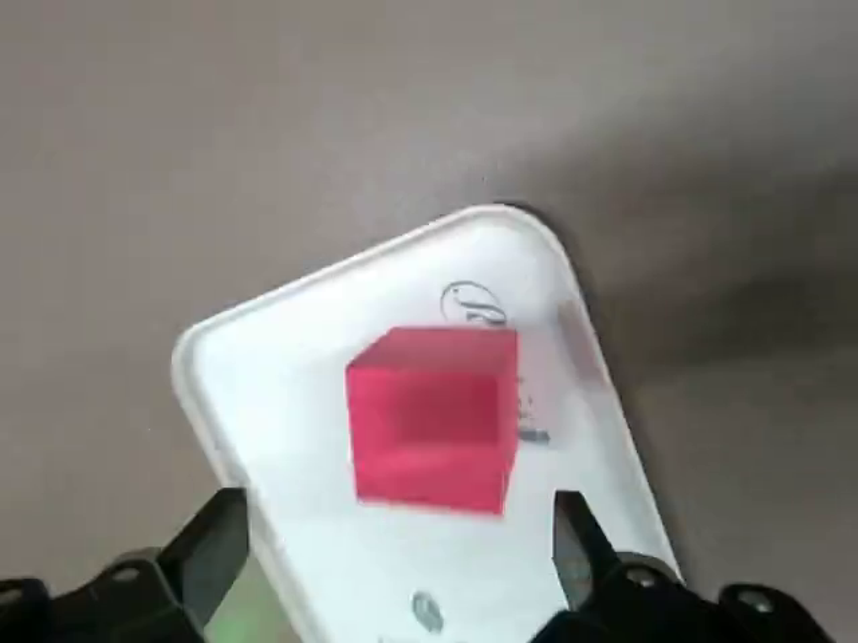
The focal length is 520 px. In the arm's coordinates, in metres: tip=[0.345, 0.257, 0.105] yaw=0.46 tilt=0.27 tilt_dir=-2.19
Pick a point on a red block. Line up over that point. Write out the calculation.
Red block: pixel (433, 391)
Going straight down, the gripper lands at: (441, 428)
Error right in the picture ≈ -0.004 m
Error up in the picture ≈ 0.015 m
Picture right, in the arm's axes = (cos(yaw), sin(yaw)) = (cos(0.46), sin(0.46)) = (0.896, 0.444)
Picture up, in the arm's axes = (-sin(yaw), cos(yaw)) = (-0.444, 0.896)
Move = error right × picture right + error up × picture up = -0.004 × (0.896, 0.444) + 0.015 × (-0.444, 0.896) = (-0.010, 0.012) m
New position = tip + move = (0.345, 0.257) + (-0.010, 0.012) = (0.335, 0.269) m
Length of the move = √((-0.010)² + 0.012²) = 0.016 m
Lined up before moving (within 0.02 m)? 0.016 < 0.02, so yes
